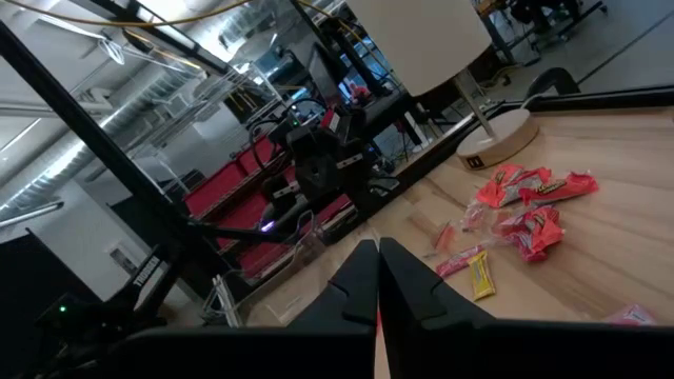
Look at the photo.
Looking at point (233, 75) and point (408, 59), what sits nearer the lens is point (408, 59).
Between point (408, 59) and point (12, 62), the distance is 71 centimetres.
Going straight from point (30, 191) to point (495, 77) covers 518 centimetres.
The camera's distance to point (495, 77) is greater than its distance to point (12, 62) by 351 centimetres.
Point (249, 77) is at a depth of 392 centimetres.
Measured from the camera, point (240, 119) is 393 centimetres away.
Point (30, 191) has a depth from the camera of 332 centimetres.
